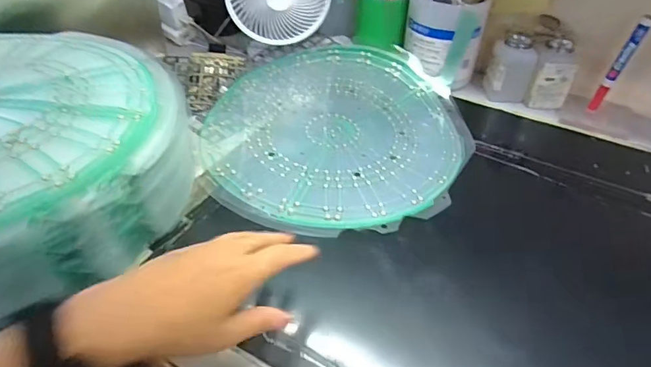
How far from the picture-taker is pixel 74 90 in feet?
1.438

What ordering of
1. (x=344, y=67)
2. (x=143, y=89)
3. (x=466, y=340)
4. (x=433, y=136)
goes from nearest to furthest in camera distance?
(x=466, y=340), (x=143, y=89), (x=433, y=136), (x=344, y=67)

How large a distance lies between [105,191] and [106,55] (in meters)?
0.220

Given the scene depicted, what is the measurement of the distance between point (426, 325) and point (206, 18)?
64.7 centimetres

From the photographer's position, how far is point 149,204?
16.18 inches

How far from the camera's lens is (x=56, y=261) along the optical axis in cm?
34.4

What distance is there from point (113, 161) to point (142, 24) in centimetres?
38.4

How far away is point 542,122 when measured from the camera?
63.2cm

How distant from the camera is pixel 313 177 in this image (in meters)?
0.515

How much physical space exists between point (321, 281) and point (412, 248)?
3.94 inches

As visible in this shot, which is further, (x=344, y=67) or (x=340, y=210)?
(x=344, y=67)

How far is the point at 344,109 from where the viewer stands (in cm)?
61.9

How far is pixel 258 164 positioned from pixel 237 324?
0.880 ft

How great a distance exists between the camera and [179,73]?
25.21 inches

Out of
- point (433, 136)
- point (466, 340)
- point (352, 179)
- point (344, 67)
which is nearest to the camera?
point (466, 340)

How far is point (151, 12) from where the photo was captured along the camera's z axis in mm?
664

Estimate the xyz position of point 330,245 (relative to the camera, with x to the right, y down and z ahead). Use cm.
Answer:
(0.5, 6.2, 43.5)

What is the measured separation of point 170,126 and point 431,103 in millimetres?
375

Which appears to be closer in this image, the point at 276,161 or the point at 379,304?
the point at 379,304

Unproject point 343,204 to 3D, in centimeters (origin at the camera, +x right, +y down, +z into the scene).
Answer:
(2.0, 2.3, 48.3)

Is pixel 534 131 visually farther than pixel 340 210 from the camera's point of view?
Yes

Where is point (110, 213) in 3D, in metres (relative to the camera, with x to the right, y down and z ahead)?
(-0.179, 0.025, 0.366)

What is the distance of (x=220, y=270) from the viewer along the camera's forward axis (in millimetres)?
286
